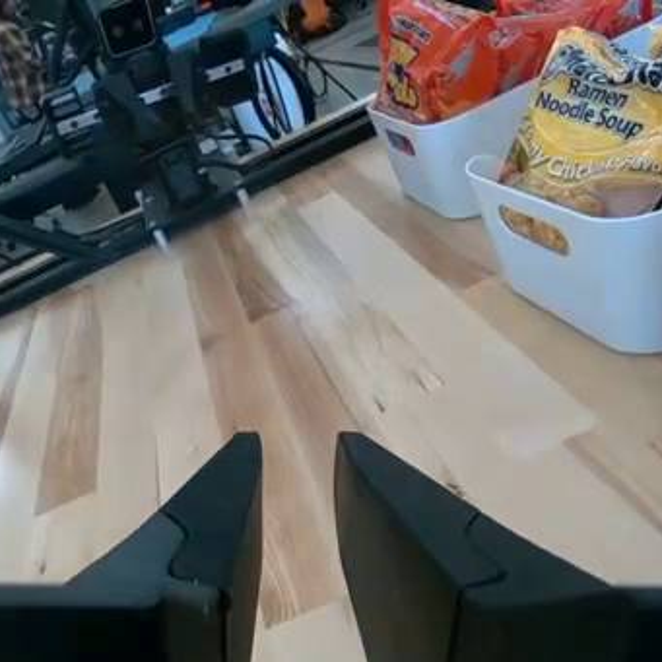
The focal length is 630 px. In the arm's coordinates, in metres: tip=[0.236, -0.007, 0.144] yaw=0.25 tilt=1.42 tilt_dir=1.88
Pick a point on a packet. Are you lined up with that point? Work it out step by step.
Packet: pixel (606, 148)
Spot straight below the gripper: below the image
Offset right in the image ≈ 0.147 m
Offset up in the image ≈ 0.207 m
Image right, in the arm's axes = (cos(yaw), sin(yaw)) = (cos(0.25), sin(0.25)) = (0.969, 0.247)
Image up, in the arm's axes = (-sin(yaw), cos(yaw)) = (-0.247, 0.969)
Move = offset right * image right + offset up * image up = 0.147 * (0.969, 0.247) + 0.207 * (-0.247, 0.969) = (0.091, 0.237) m
Goal = tip + move = (0.236, -0.007) + (0.091, 0.237) = (0.327, 0.230) m
Distance to move = sqrt(0.091^2 + 0.237^2) = 0.254 m
Lined up (within 0.02 m)? 0.254 >= 0.02, so no
